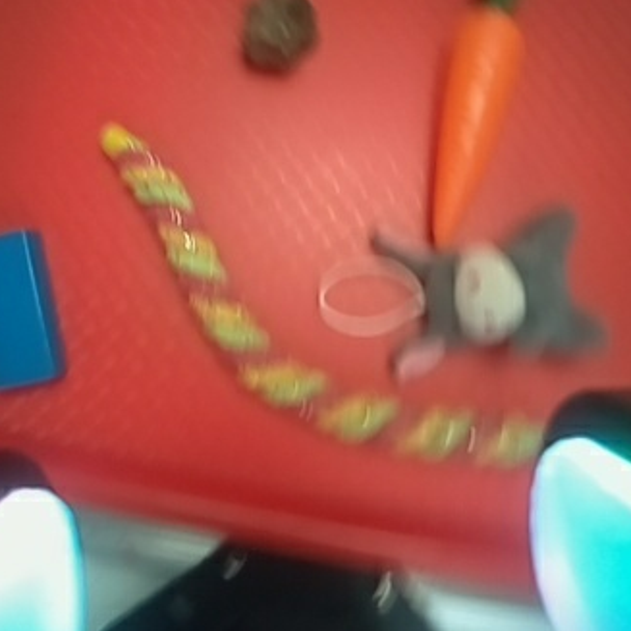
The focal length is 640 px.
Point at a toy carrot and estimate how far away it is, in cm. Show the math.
Pixel: (473, 95)
Endpoints: (441, 87), (511, 103)
Size in pixels = √((511 - 441)² + (103 - 87)²) = 72 px
Real size ≈ 3.1 cm
Distance from the camera = focal length · real size / size in pixels = 640 · 3.1 / 72 = 27.6 cm
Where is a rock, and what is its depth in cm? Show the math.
Pixel: (278, 26)
Endpoints: (244, 27), (317, 27)
Size in pixels = 317 - 244 = 73 px
Real size ≈ 3.2 cm
Distance from the camera = focal length · real size / size in pixels = 640 · 3.2 / 73 = 28.1 cm
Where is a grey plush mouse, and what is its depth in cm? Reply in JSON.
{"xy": [494, 292], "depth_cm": 25.7}
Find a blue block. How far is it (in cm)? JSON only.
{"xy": [12, 307], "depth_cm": 25.9}
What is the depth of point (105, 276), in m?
0.270
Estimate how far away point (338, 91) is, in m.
0.281
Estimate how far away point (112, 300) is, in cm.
26.9
